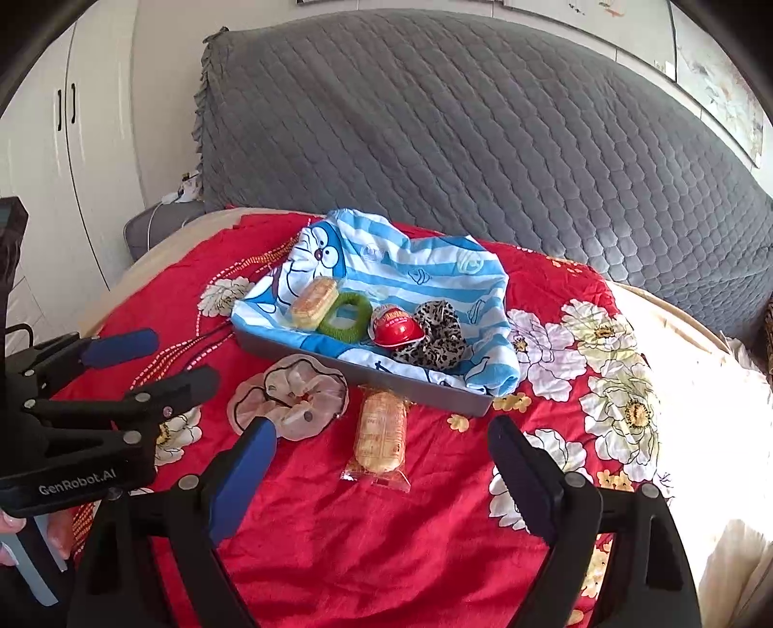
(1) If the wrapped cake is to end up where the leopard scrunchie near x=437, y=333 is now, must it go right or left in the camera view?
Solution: right
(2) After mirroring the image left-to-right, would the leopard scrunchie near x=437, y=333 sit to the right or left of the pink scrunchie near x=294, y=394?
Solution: left
